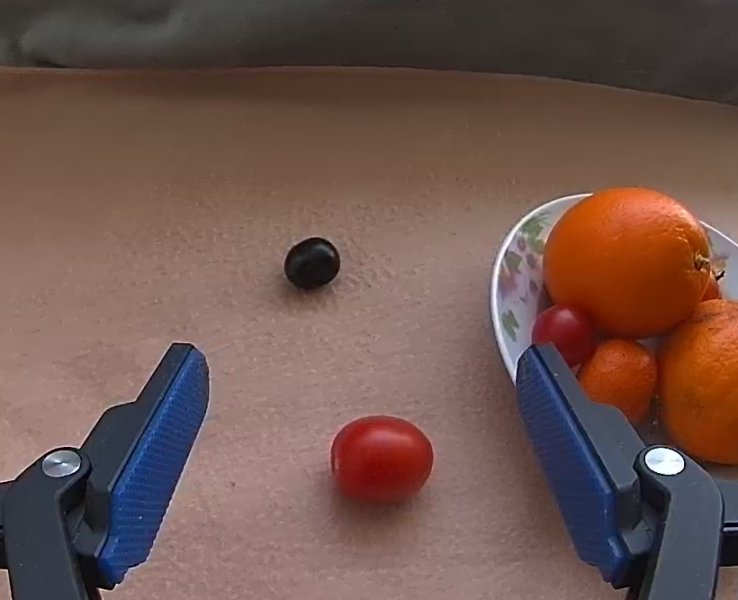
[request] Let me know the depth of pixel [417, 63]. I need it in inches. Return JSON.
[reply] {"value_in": 13.4}
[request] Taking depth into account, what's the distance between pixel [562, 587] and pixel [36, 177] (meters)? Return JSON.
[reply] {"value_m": 0.309}
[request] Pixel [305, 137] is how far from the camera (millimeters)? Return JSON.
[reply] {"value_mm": 308}
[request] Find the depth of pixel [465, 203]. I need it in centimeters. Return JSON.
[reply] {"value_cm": 29.6}
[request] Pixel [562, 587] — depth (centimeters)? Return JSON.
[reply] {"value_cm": 17.0}
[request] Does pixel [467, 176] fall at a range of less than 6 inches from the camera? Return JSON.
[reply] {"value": false}
